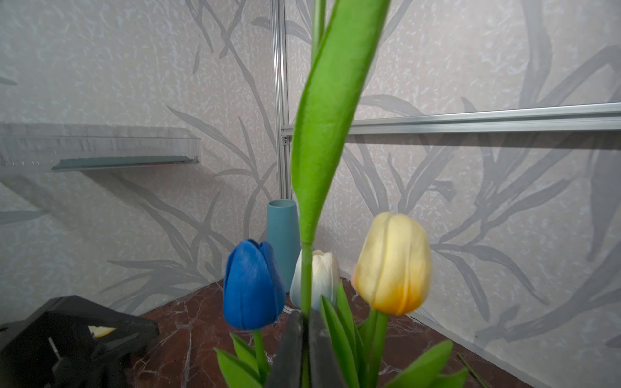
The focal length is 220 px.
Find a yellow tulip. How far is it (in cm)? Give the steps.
Pixel: (393, 265)
Opposite edges: (380, 311), (413, 220)
Span in pixels = sqrt((413 - 380)^2 + (311 - 220)^2) = 97 px
Real span: about 4.1 cm
Distance = focal length * real span / span in pixels = 220 * 4.1 / 97 = 9.3 cm
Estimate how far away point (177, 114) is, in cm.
56.5
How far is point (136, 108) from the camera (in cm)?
51.0
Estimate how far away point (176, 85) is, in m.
0.552
